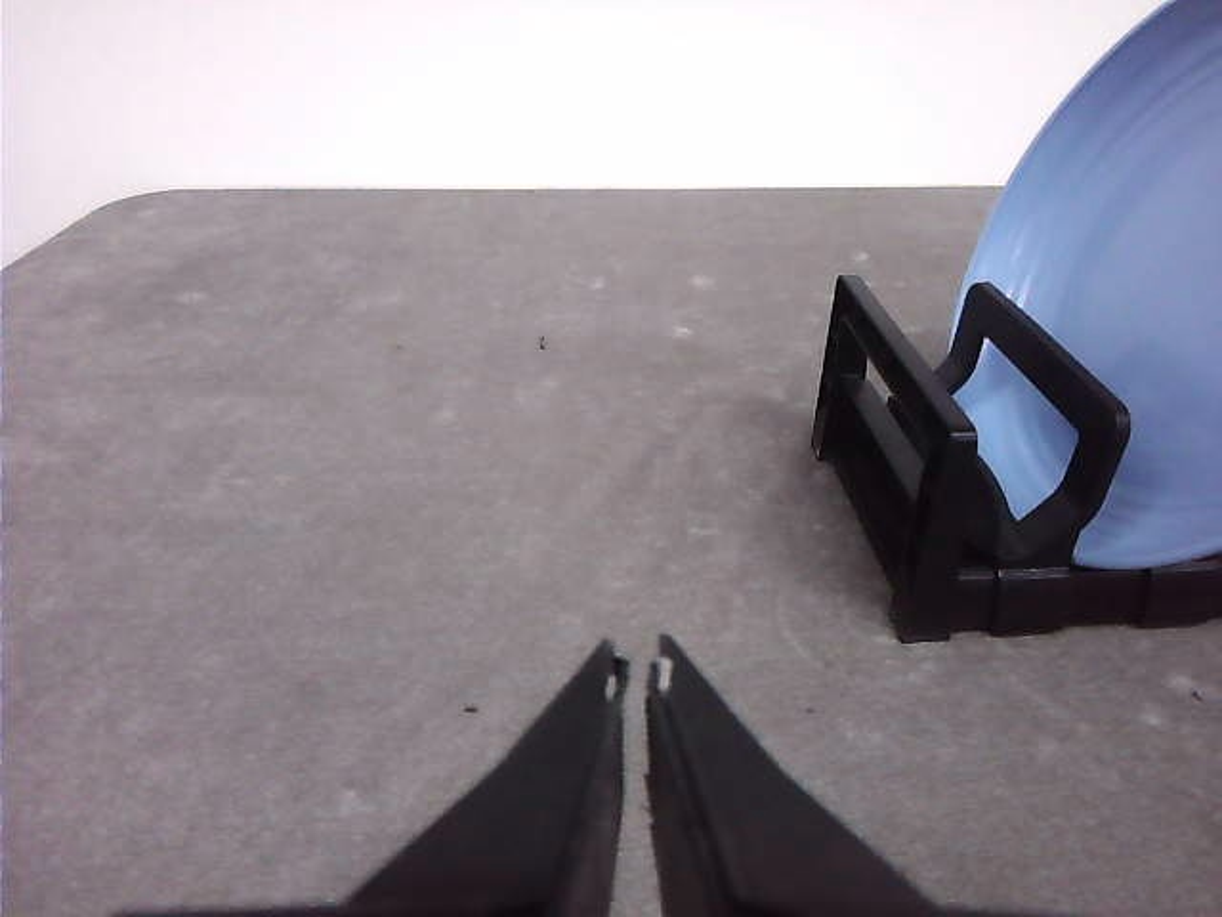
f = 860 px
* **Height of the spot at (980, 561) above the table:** 22 mm.
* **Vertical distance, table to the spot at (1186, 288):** 89 mm.
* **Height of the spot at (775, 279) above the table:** 0 mm.
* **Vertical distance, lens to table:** 204 mm.
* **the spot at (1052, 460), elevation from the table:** 24 mm.
